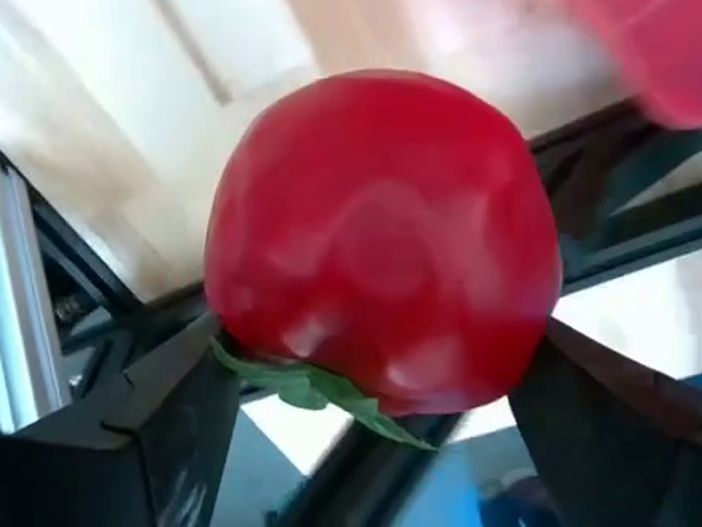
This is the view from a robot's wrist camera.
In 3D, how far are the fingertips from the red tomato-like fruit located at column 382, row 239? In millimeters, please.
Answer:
34 millimeters
